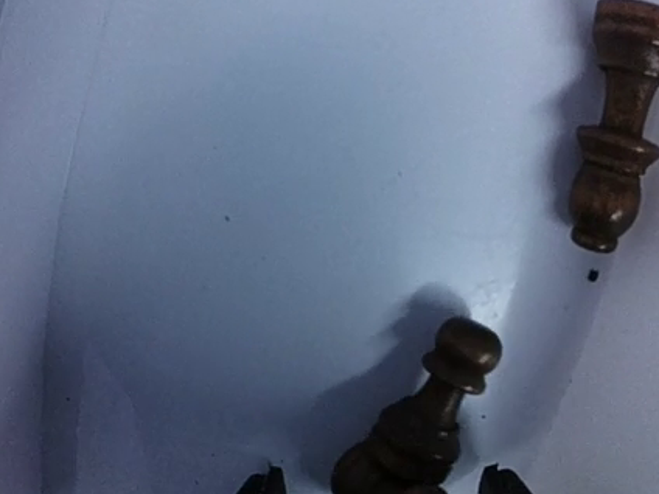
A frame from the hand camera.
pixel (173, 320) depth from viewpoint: 3.5 inches
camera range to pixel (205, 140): 3.2 inches
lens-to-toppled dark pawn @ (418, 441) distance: 3.5 inches
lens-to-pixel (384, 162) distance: 3.4 inches
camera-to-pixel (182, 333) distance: 3.5 inches
